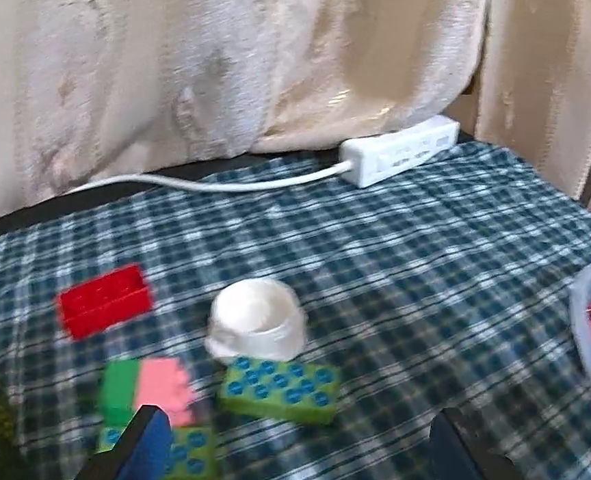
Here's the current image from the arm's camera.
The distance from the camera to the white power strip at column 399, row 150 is 0.440 meters.
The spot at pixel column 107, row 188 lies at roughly 0.424 meters from the camera.
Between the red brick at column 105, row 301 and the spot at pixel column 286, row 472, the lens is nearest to the spot at pixel column 286, row 472.
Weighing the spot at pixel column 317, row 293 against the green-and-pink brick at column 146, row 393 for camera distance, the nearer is the green-and-pink brick at column 146, row 393.
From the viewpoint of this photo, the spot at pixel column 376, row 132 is 0.419 meters away.
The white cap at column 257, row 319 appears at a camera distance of 0.248 meters.
